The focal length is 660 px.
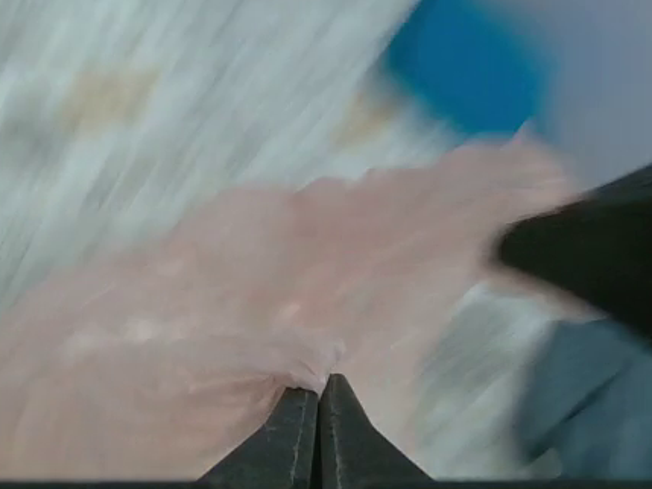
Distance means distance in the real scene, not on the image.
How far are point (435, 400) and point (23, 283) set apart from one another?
0.344 metres

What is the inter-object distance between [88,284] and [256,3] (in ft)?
1.120

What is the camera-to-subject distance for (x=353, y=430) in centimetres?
10.2

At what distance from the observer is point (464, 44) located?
74.8 centimetres

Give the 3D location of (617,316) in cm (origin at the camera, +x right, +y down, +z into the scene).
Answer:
(10.7, 2.7, 23.7)

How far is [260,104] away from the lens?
614 millimetres

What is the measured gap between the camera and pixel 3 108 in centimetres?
50.5

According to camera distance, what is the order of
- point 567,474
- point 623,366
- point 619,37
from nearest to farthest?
point 567,474
point 623,366
point 619,37

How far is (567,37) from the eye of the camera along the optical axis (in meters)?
0.825

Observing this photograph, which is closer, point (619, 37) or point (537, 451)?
point (537, 451)

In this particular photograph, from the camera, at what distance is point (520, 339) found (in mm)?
634

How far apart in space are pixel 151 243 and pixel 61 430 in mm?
156

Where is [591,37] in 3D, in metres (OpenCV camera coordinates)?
(0.320, -0.248, 0.799)

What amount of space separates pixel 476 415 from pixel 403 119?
308 mm

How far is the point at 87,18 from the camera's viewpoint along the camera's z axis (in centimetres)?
57.1

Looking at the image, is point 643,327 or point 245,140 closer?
point 643,327

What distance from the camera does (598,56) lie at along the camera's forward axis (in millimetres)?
797
